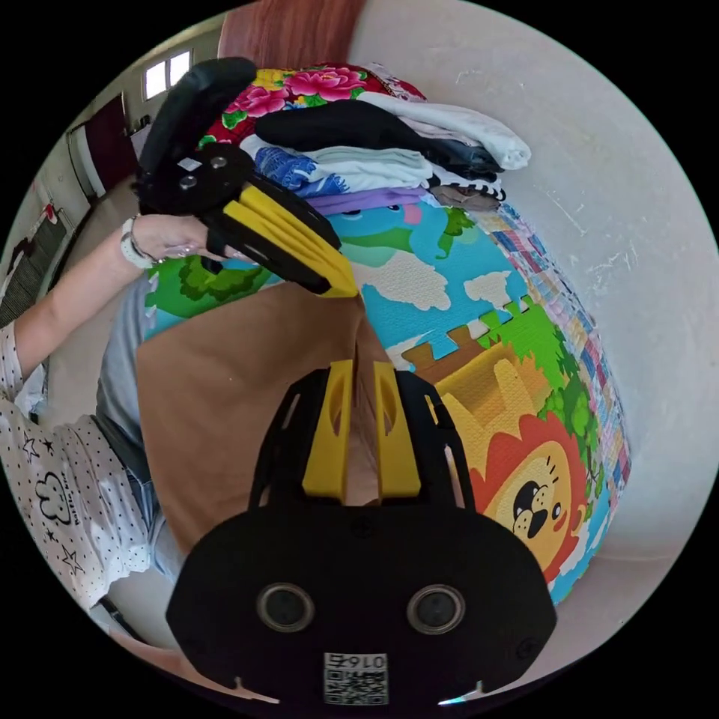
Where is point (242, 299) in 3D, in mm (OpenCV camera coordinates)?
(-184, -103, 285)

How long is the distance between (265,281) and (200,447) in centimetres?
28.4

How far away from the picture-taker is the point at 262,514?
46mm

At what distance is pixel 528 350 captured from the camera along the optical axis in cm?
38.8

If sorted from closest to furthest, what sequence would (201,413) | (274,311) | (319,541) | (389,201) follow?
(319,541) → (201,413) → (274,311) → (389,201)

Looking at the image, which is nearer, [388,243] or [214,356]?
[214,356]

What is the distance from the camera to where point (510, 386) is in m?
0.347

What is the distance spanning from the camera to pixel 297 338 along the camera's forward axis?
28.0 centimetres

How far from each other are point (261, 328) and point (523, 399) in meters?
0.486

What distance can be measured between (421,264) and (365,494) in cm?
43.1

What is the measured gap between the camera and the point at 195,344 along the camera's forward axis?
255 mm

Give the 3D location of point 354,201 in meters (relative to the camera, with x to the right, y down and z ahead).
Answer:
(-0.016, -0.391, 0.414)

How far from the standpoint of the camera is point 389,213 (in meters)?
0.461

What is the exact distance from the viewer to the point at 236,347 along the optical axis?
0.263 meters

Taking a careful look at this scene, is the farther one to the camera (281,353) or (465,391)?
(465,391)

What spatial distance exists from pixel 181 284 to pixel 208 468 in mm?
344

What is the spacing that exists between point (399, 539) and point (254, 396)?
0.253 metres

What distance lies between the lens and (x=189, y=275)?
0.314m

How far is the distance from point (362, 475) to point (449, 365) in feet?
0.734

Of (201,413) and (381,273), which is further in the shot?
(381,273)

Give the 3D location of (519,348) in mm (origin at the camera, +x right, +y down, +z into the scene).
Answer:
(346, -38, 383)

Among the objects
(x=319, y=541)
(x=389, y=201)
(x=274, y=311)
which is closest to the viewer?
(x=319, y=541)

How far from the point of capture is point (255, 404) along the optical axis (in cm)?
24.4
